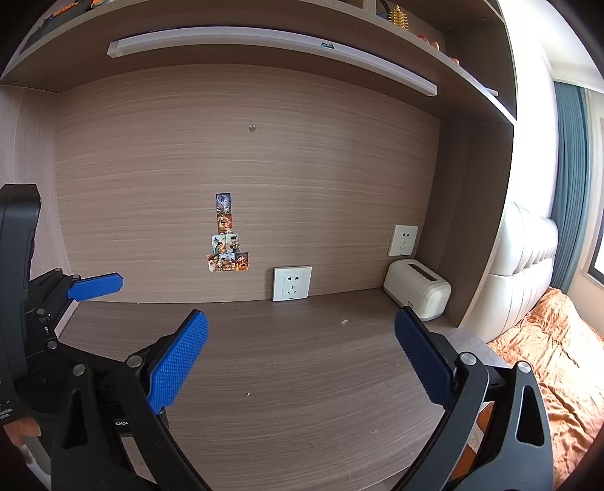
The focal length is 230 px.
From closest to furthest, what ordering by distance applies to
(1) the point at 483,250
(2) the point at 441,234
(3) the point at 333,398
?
1. (3) the point at 333,398
2. (1) the point at 483,250
3. (2) the point at 441,234

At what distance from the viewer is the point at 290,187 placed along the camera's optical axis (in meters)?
0.434

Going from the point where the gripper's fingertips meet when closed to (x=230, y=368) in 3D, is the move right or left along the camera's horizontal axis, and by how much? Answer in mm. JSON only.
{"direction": "left", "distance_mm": 114}

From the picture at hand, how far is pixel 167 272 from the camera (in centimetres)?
42.3

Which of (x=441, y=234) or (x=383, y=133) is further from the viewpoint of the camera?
(x=441, y=234)

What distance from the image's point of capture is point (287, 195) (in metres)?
0.439

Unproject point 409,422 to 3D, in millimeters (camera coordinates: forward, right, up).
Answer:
(247, 162, -259)

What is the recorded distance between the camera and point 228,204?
1.351 ft

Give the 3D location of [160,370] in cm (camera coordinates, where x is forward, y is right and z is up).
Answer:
(6.3, -5.0, -4.3)

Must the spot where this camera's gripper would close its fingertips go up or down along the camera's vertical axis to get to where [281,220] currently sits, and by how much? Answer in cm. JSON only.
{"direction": "up", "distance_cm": 9.1}

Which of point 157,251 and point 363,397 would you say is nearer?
point 363,397

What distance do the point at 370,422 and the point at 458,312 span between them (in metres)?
0.362

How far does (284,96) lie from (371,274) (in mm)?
463

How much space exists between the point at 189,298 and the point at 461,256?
633 millimetres

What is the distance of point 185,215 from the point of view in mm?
394

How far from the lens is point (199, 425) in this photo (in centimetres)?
22.1

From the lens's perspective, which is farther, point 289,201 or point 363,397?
point 289,201

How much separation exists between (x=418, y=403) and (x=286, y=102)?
1.857 ft

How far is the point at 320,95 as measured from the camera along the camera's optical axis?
373mm

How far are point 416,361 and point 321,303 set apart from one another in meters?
0.452

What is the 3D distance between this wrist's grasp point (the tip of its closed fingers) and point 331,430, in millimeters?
243

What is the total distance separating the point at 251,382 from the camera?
310mm

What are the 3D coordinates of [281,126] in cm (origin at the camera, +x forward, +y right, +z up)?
(38.1, -3.6, 22.2)

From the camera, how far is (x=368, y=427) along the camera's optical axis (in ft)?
0.804

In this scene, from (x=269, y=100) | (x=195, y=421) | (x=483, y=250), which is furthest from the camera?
(x=483, y=250)

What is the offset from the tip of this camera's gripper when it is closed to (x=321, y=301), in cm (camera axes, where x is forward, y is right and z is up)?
(40.7, 4.6, -8.7)

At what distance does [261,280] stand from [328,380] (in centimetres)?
25.6
